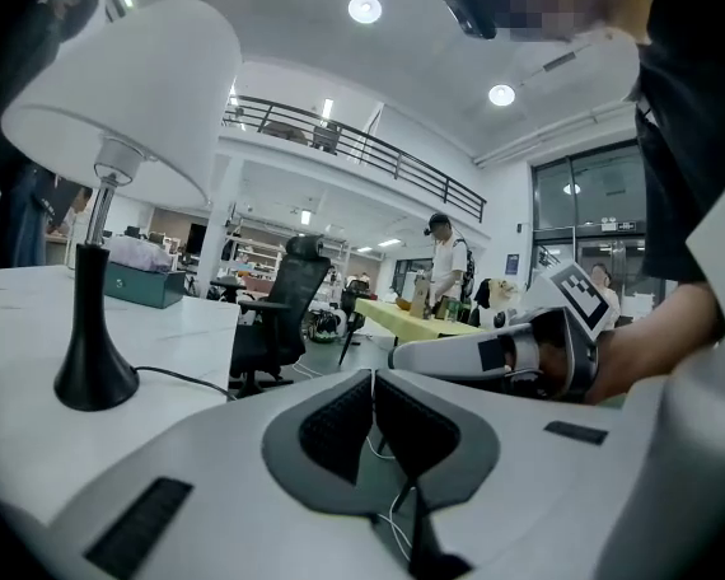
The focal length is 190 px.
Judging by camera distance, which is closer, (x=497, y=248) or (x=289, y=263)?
(x=289, y=263)

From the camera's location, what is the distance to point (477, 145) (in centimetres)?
392.1

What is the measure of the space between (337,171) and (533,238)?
13.968ft

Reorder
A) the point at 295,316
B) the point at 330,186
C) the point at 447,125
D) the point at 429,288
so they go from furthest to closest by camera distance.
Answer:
the point at 447,125, the point at 330,186, the point at 429,288, the point at 295,316

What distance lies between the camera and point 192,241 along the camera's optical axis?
345.2cm

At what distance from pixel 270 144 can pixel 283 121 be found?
42.53 inches

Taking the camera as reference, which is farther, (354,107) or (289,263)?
(354,107)

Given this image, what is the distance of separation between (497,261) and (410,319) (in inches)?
155.02

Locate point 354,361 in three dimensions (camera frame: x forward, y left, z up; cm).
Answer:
(215.1, 9.8, -82.6)

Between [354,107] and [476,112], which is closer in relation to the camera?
[476,112]

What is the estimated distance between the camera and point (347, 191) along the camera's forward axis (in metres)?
3.021

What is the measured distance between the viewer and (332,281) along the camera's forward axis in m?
3.332

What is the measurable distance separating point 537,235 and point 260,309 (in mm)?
4982

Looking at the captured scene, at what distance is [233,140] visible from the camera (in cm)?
216.6

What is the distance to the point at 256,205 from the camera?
178.20 inches

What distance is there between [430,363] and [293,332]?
106.2 centimetres

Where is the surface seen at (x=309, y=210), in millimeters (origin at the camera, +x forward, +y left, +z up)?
(4401, 1301, 1929)

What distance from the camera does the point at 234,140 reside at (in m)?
2.161

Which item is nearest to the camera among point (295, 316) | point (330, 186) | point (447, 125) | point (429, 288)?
point (295, 316)

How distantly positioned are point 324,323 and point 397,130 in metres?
4.167

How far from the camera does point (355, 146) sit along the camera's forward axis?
3093 millimetres

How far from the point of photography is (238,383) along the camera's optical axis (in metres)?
1.032

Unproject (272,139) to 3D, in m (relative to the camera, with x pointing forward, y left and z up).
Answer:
(2.310, 1.394, 2.269)
